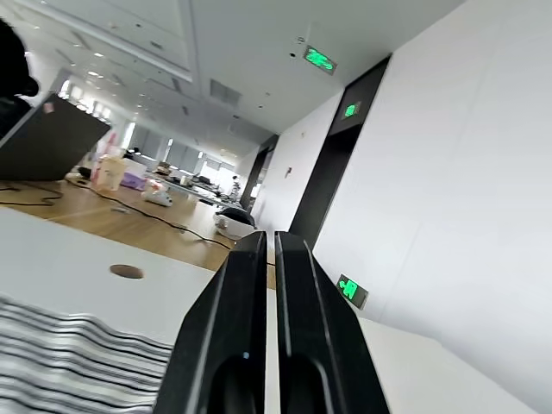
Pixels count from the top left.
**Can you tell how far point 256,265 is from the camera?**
7cm.

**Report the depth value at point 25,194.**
55cm.

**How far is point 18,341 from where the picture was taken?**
20cm.

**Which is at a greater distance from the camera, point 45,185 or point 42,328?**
Point 45,185.

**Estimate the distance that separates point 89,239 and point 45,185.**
40cm.

